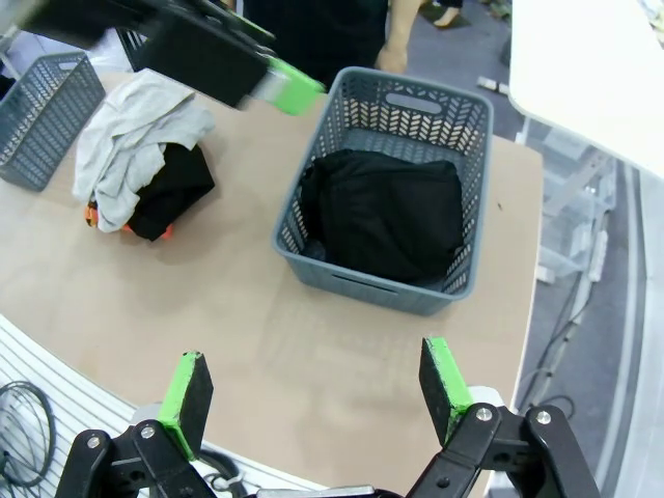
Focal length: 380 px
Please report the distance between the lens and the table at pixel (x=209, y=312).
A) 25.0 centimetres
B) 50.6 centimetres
B
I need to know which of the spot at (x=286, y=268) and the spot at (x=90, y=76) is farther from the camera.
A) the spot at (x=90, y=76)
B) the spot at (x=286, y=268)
A
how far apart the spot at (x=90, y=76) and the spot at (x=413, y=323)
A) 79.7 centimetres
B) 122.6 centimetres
A
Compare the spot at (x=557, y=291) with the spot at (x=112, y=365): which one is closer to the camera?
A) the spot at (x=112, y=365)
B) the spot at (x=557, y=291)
A
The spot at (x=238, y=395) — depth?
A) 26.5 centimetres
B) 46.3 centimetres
B
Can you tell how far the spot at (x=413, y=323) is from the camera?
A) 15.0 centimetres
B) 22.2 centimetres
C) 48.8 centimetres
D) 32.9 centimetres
C
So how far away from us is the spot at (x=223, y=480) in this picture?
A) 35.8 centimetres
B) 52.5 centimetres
B
